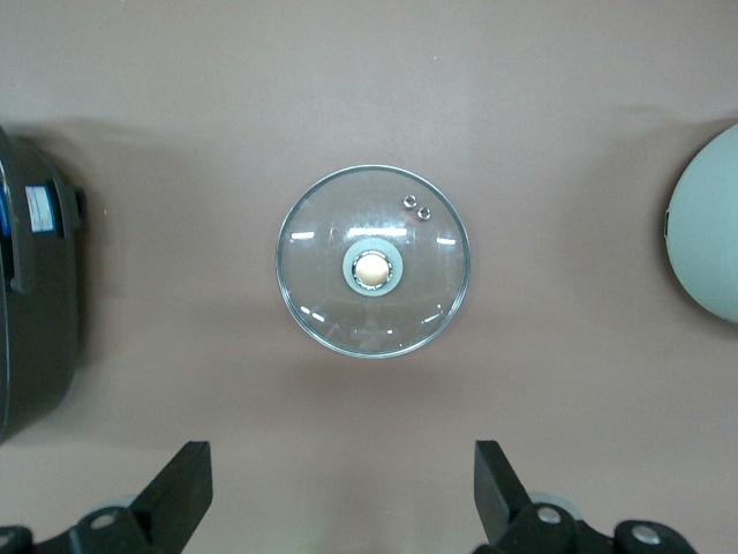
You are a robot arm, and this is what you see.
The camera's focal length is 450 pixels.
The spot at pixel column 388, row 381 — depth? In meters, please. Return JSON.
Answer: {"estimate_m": 0.579}
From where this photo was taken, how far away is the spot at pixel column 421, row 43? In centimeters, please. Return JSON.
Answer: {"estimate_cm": 51.0}
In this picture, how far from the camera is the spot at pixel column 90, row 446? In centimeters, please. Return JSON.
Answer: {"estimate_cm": 59.9}
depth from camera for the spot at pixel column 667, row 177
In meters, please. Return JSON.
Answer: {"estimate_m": 0.532}
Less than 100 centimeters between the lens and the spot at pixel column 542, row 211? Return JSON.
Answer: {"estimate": true}
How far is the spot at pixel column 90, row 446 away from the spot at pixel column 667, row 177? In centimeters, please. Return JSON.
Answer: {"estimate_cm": 81.6}
